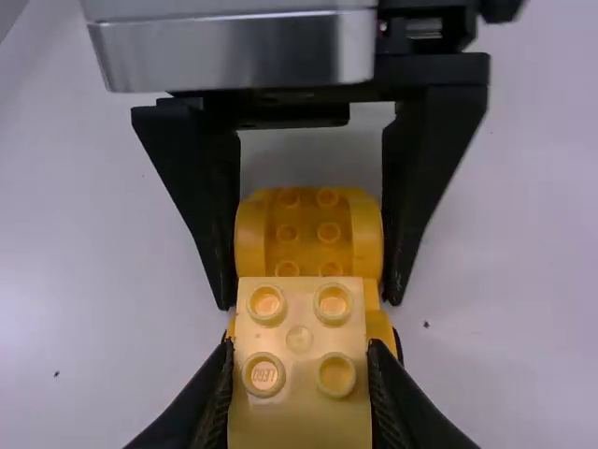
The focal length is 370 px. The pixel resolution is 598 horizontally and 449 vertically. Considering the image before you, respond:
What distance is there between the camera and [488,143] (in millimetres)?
188

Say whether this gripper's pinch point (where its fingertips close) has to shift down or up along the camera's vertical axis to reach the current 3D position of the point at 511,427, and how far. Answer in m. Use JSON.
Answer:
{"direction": "down", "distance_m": 0.036}

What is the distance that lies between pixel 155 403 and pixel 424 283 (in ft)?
0.386

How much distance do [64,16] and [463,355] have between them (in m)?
0.325

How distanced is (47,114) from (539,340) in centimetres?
27.5

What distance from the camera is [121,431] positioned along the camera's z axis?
0.134 metres

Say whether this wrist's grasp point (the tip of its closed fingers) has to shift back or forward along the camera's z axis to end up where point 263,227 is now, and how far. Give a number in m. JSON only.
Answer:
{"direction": "forward", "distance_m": 0.040}

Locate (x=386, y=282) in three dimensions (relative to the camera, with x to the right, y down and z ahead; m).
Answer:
(0.033, 0.021, 0.143)

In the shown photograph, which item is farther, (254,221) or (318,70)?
(254,221)

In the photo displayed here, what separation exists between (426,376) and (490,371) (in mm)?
24

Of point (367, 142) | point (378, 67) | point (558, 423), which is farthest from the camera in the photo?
point (367, 142)

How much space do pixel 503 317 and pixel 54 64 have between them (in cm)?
29.1

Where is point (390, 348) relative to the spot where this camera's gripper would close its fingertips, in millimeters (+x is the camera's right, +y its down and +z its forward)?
(25, -1, 9)

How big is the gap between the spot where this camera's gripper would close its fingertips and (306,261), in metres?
0.048

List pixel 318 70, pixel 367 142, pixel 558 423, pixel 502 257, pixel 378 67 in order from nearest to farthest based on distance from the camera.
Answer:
pixel 318 70 → pixel 378 67 → pixel 558 423 → pixel 502 257 → pixel 367 142

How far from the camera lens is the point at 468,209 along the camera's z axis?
0.171m

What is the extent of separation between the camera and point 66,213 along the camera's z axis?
0.180 m

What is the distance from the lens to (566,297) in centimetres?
15.0

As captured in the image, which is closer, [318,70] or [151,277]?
[318,70]

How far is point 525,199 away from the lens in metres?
0.172

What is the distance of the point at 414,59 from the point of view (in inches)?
3.97

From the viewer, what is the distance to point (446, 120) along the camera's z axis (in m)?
0.106

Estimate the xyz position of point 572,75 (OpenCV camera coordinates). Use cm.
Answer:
(15.6, -8.8, 20.8)

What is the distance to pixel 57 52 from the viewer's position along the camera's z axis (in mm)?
237

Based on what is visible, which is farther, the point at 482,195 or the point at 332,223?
the point at 482,195

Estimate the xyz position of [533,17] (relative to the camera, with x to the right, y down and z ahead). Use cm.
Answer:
(15.0, -13.6, 23.3)
